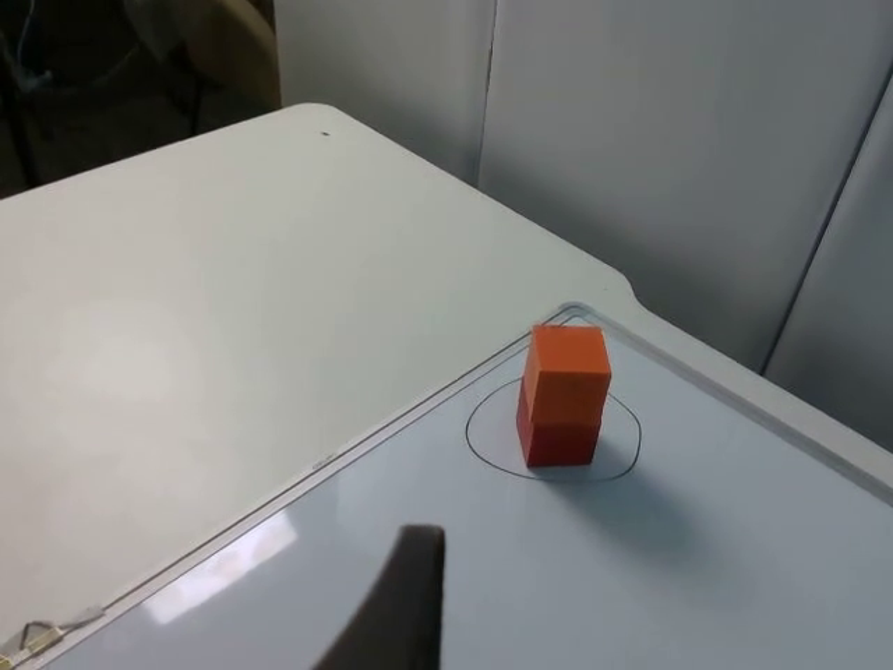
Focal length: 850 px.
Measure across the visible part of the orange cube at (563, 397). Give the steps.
Physical size ≈ 10.4 cm
Edges: (553, 464), (574, 327)
Size in the image = √((574 - 553)² + (464 - 327)²) = 139 px
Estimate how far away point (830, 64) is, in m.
0.65
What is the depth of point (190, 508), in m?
0.58
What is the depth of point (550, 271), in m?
0.84
